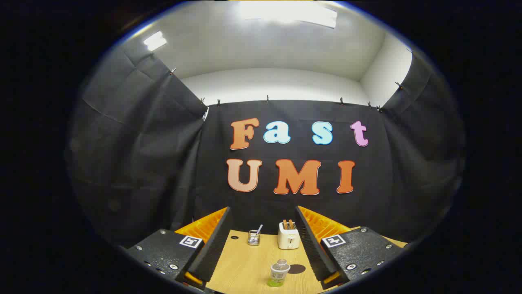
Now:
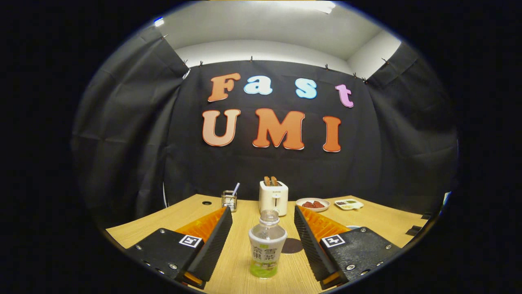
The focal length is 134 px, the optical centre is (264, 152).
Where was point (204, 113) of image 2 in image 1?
[227, 161]
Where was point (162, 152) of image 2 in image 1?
[192, 194]
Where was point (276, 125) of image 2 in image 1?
[294, 175]
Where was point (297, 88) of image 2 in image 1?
[314, 134]
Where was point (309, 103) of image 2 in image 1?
[325, 149]
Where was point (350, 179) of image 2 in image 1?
[360, 215]
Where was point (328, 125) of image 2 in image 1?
[342, 170]
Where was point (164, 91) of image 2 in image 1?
[187, 135]
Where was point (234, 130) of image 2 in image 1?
[257, 179]
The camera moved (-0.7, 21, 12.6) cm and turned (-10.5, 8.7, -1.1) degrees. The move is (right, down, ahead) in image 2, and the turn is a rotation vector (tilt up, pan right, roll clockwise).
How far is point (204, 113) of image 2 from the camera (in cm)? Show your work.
Same point in image 1: (227, 161)
Lens distortion: too large to triangulate
Depth ≈ 88.9 cm
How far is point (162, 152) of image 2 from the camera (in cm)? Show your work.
Same point in image 1: (192, 194)
Lens distortion: too large to triangulate
Depth ≈ 76.9 cm
